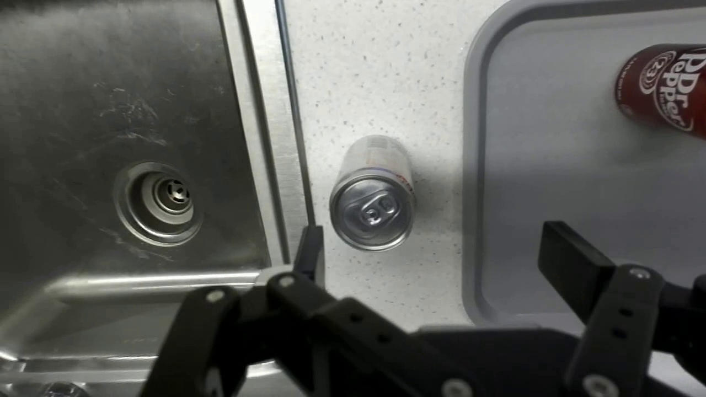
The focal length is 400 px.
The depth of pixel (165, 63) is 440 mm.
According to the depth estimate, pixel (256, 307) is 114 mm from the camera.
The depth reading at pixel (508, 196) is 350 mm.
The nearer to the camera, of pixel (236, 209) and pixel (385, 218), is pixel (385, 218).
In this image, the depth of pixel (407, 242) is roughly 370 mm.
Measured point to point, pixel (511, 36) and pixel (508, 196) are 129 mm apart.
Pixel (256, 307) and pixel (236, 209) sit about 398 mm from each other.
